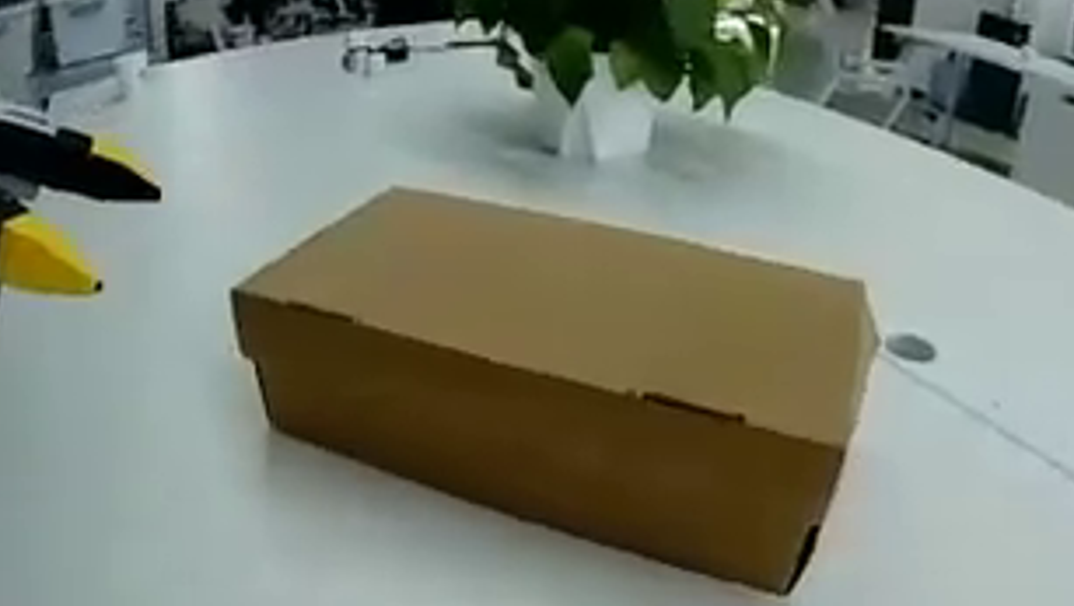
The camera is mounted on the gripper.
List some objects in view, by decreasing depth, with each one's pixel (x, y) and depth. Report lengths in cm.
- white office chair: [928, 78], 433.0 cm
- brown cardboard box: [673, 401], 28.1 cm

